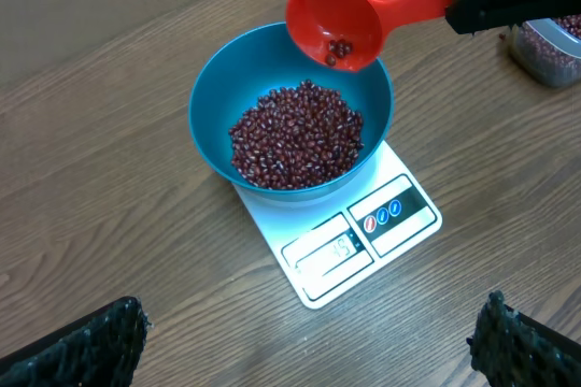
What up/down adjustment of the end effector, in its own frame, centers it on the light blue bowl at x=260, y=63?
[A] 4 cm up [B] 4 cm down
A
From where this photo was taken, how far away is the white scale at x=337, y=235?
[A] 32 cm [B] 55 cm
A
How far do the fingertips need to slide left or right to match up with the light blue bowl?
[A] 5 cm right [B] 5 cm left
B
The white scale, left or right of the fingertips, and how much?
[A] 2 cm right [B] 2 cm left
A
Measured only along the gripper's pointing direction, how far away from the fingertips is the light blue bowl?
[A] 15 cm [B] 29 cm
B
